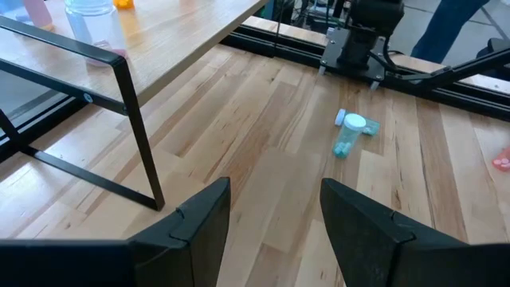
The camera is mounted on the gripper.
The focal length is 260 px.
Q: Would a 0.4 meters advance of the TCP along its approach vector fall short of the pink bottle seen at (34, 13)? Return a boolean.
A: False
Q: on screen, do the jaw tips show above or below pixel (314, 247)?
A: Above
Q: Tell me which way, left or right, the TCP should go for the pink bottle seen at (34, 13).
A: Left
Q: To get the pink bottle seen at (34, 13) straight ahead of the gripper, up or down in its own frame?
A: Up
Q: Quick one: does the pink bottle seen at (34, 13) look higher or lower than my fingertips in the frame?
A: Higher
